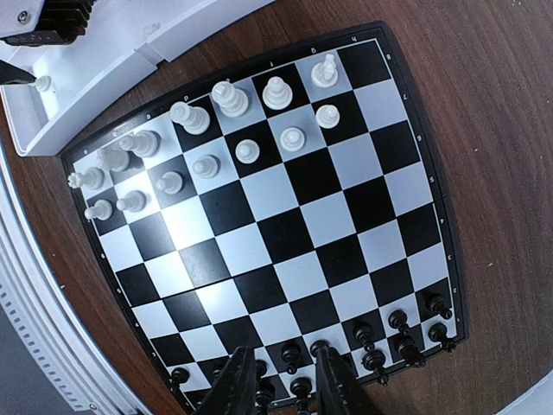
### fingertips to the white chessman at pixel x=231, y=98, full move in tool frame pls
30 millimeters left / 79 millimeters up / 102 millimeters forward

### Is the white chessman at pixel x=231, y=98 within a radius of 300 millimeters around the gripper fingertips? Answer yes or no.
Yes

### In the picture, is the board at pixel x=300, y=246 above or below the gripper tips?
Above

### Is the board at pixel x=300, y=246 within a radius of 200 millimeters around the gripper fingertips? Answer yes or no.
Yes

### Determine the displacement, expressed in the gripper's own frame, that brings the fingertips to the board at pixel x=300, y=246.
11 millimeters right / 21 millimeters down / 112 millimeters forward

